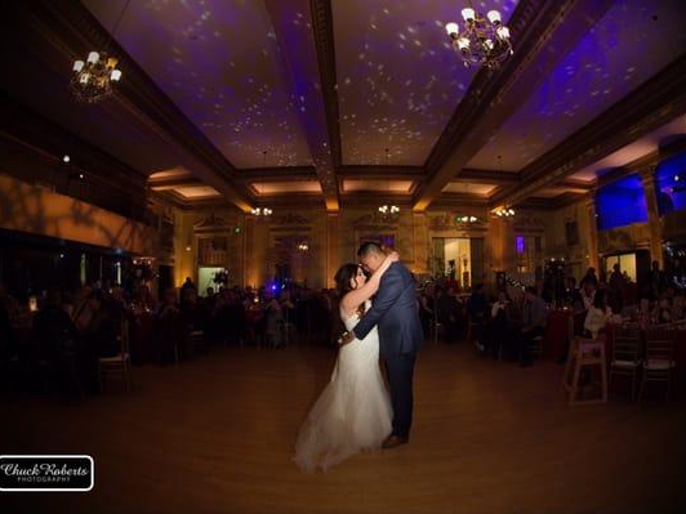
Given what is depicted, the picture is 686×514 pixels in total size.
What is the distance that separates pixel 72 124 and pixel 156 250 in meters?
5.33

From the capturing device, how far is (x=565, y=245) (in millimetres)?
13929

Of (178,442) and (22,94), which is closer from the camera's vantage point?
(178,442)

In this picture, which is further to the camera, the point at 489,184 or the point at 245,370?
the point at 489,184

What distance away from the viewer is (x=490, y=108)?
6256 mm

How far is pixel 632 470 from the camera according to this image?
7.61 feet

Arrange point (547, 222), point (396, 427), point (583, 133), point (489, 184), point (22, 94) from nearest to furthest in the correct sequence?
1. point (396, 427)
2. point (22, 94)
3. point (583, 133)
4. point (489, 184)
5. point (547, 222)

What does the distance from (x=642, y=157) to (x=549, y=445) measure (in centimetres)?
1026

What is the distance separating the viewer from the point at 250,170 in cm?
1121

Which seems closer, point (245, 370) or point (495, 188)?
point (245, 370)

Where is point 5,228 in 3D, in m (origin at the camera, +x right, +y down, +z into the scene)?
(-5.46, -0.46, 6.39)

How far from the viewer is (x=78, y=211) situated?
8.32m

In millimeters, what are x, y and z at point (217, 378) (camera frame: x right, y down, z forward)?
(-1669, 1612, 5169)

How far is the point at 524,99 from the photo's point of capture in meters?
5.92

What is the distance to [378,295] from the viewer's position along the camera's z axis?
2.62 meters

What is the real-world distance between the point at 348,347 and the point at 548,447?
1589mm

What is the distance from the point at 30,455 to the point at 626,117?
31.8ft

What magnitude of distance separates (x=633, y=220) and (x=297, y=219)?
37.0 ft

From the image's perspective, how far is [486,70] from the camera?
5832 mm

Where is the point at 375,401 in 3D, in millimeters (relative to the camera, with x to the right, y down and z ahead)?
(243, 1059, 2817)

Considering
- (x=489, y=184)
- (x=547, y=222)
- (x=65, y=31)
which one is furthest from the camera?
(x=547, y=222)

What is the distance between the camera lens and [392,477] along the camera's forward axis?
2340 millimetres

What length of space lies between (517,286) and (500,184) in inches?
144
